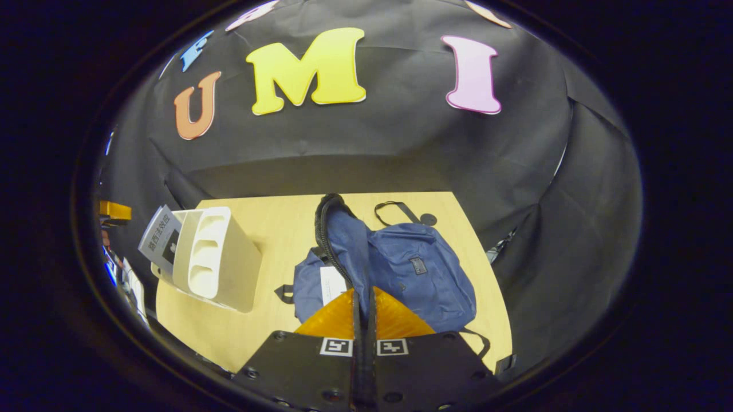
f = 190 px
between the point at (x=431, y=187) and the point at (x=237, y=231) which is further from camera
point at (x=431, y=187)
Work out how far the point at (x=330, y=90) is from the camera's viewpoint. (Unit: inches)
15.5
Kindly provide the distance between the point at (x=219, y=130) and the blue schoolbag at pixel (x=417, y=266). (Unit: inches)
32.4
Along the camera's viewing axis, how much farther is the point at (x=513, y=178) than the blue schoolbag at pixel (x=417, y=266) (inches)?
4.1
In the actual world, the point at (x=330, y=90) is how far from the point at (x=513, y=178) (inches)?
28.0
